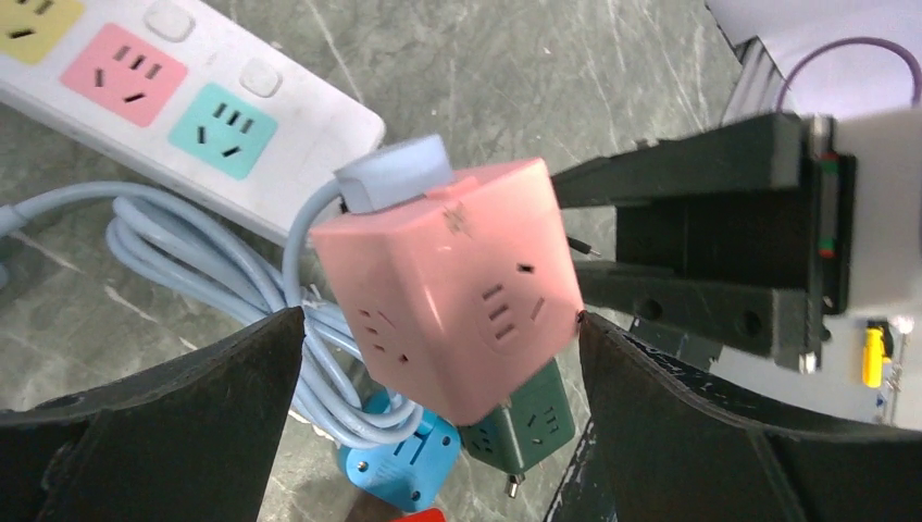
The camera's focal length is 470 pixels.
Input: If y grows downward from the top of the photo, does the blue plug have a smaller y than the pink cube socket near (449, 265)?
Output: no
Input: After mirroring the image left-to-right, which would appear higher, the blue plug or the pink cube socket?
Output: the pink cube socket
